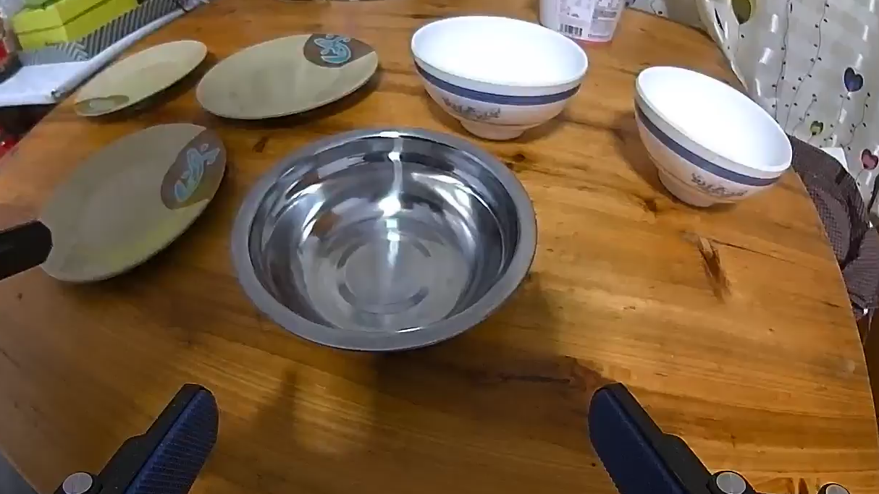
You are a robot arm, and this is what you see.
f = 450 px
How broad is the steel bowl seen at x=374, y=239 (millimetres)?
127 millimeters
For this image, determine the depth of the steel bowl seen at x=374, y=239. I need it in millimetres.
225 millimeters
